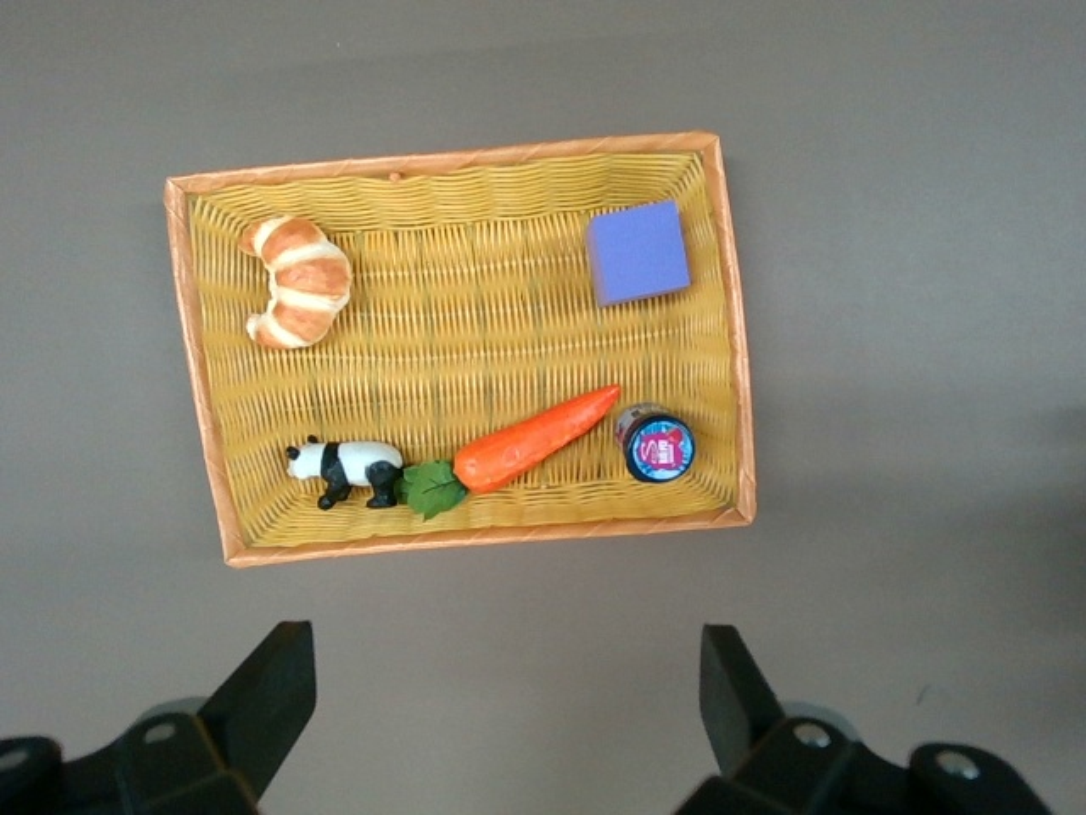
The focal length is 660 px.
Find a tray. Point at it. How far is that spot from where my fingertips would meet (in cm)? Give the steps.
Where the fingertips would meet: at (507, 663), depth ≈ 16.4 cm
Tray: at (472, 326), depth ≈ 52.6 cm
Forward = object depth − fingertip depth = 52.6 − 16.4 = 36.2 cm
Right of the fingertips ≈ -5.0 cm
Down from the fingertips ≈ -13.2 cm
Distance = √(forward² + right² + down²) = √(36.2² + (-5.0)² + (-13.2)²) = 38.9 cm
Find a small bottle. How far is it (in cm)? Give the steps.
Position in the image: (654, 440)
Opposite edges: (625, 453), (688, 428)
Size in pixels = √((688 − 625)² + (453 − 428)²) = 68 px
Physical size ≈ 4.6 cm
Depth = focal length × physical size / size in pixels = 660 × 4.6 / 68 = 44.6 cm
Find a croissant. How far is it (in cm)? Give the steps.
Position in the image: (307, 264)
Opposite edges: (292, 217), (302, 346)
Size in pixels = √((302 − 292)² + (346 − 217)²) = 129 px
Physical size ≈ 9.4 cm
Depth = focal length × physical size / size in pixels = 660 × 9.4 / 129 = 48.1 cm
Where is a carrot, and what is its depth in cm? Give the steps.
Position in the image: (487, 462)
Opposite edges: (456, 477), (604, 413)
Size in pixels = √((604 − 456)² + (477 − 413)²) = 161 px
Physical size ≈ 12.3 cm
Depth = focal length × physical size / size in pixels = 660 × 12.3 / 161 = 50.4 cm
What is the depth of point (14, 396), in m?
0.529
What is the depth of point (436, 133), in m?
0.517
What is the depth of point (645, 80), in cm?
51.6
